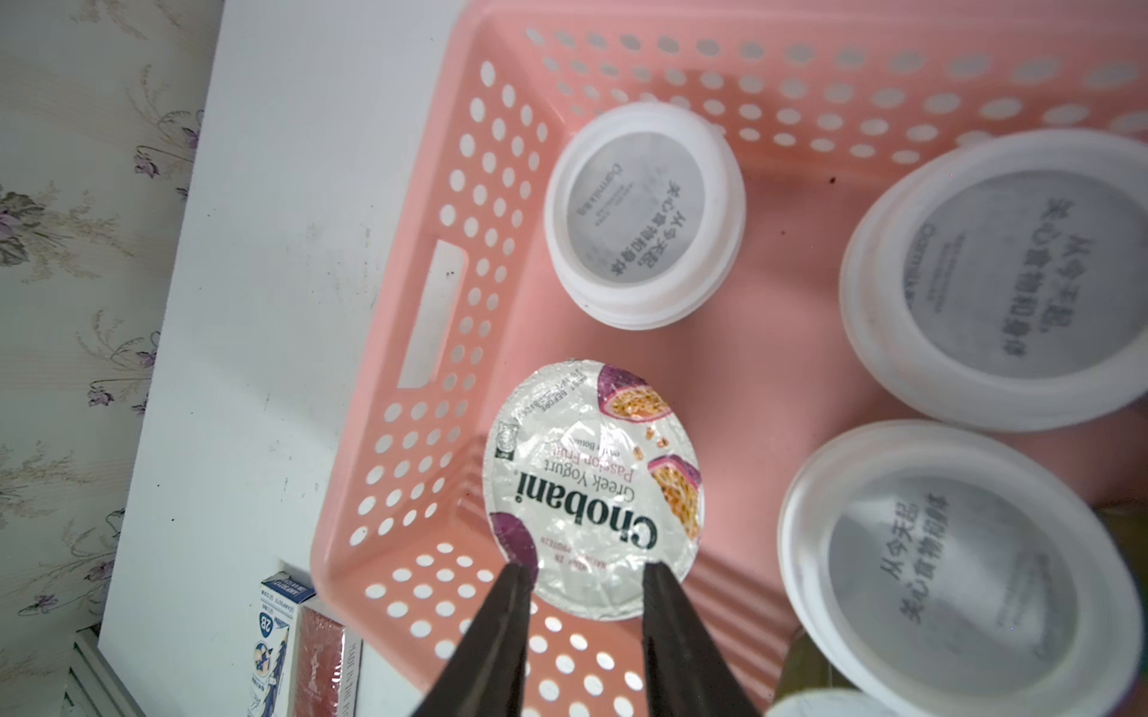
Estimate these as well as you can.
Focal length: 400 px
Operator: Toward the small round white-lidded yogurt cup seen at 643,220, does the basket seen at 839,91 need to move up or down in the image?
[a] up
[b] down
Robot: b
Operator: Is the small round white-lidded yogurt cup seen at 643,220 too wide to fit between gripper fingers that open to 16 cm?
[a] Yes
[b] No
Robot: b
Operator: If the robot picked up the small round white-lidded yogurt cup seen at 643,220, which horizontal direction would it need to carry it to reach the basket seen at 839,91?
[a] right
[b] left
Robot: a
